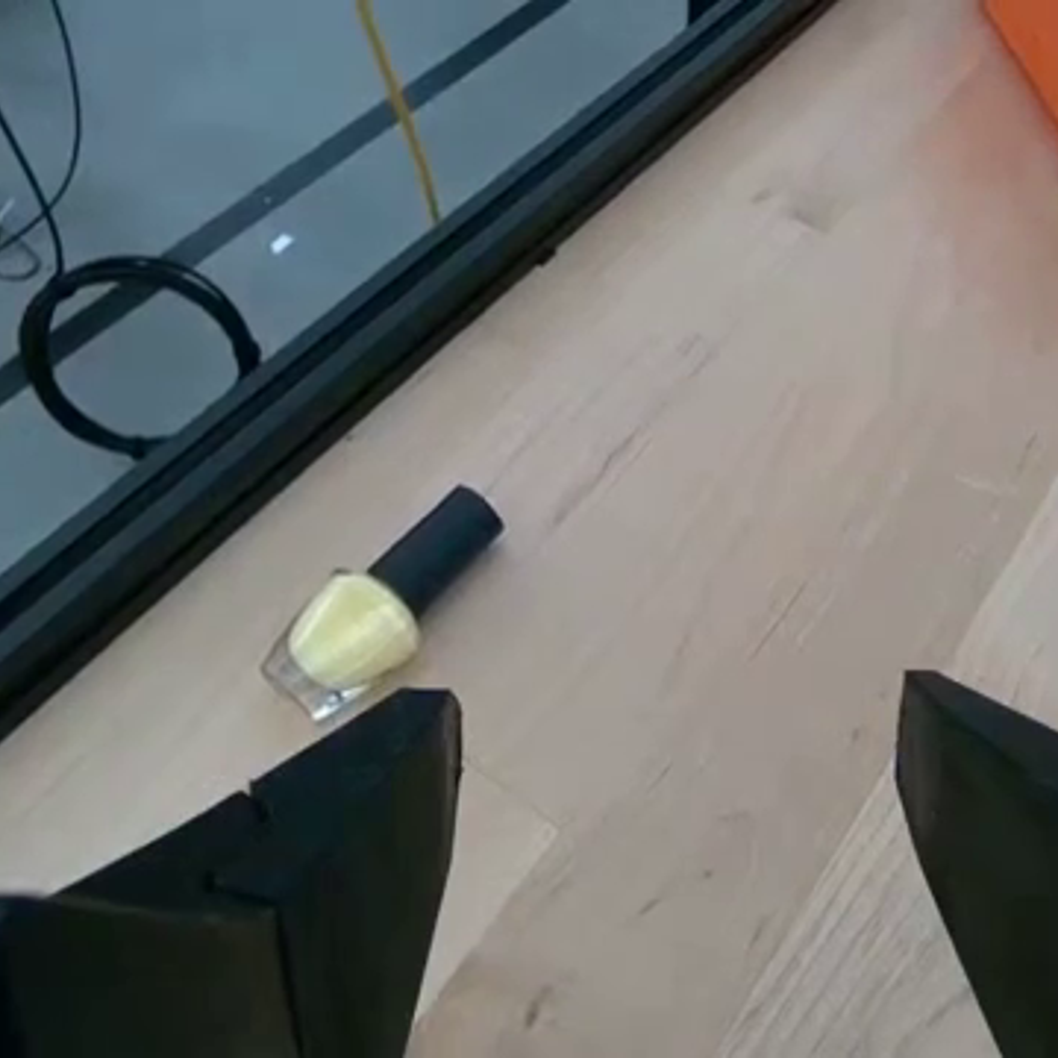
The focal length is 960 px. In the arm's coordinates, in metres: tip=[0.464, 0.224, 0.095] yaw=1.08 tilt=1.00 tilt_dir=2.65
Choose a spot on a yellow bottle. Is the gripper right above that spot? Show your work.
Yellow bottle: pixel (351, 624)
Spot straight below the gripper: (646, 926)
Offset right in the image ≈ -0.062 m
Offset up in the image ≈ 0.059 m
Image right, in the arm's axes = (cos(yaw), sin(yaw)) = (cos(1.08), sin(1.08)) = (0.471, 0.882)
Image up, in the arm's axes = (-sin(yaw), cos(yaw)) = (-0.882, 0.471)
Move = offset right × image right + offset up × image up = -0.062 × (0.471, 0.882) + 0.059 × (-0.882, 0.471) = (-0.081, -0.027) m
New position = tip + move = (0.464, 0.224) + (-0.081, -0.027) = (0.383, 0.197) m
Distance to move = √((-0.081)² + (-0.027)²) = 0.085 m
Lined up (within 0.02 m)? 0.085 ≥ 0.02, so no
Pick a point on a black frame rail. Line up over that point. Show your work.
Black frame rail: pixel (377, 327)
Spot straight below the gripper: (646, 926)
Offset right in the image ≈ -0.066 m
Offset up in the image ≈ 0.147 m
Image right, in the arm's axes = (cos(yaw), sin(yaw)) = (cos(1.08), sin(1.08)) = (0.471, 0.882)
Image up, in the arm's axes = (-sin(yaw), cos(yaw)) = (-0.882, 0.471)
Move = offset right × image right + offset up × image up = -0.066 × (0.471, 0.882) + 0.147 × (-0.882, 0.471) = (-0.161, 0.011) m
New position = tip + move = (0.464, 0.224) + (-0.161, 0.011) = (0.303, 0.235) m
Distance to move = √((-0.161)² + 0.011²) = 0.161 m
Lined up before moving (within 0.02 m)? 0.161 ≥ 0.02, so no
